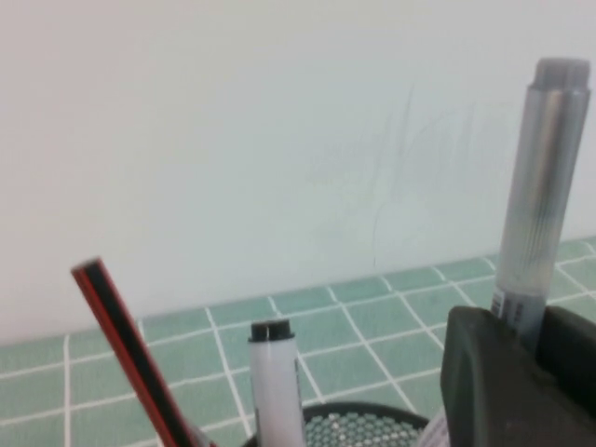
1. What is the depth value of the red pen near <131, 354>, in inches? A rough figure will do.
Approximately 6 inches
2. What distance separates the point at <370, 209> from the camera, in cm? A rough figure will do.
Approximately 49 centimetres
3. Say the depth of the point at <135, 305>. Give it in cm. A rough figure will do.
Approximately 46 centimetres
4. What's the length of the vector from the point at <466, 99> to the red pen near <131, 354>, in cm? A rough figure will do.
Approximately 40 centimetres
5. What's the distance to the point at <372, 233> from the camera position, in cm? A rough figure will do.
Approximately 51 centimetres
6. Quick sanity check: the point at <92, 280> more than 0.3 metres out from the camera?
No
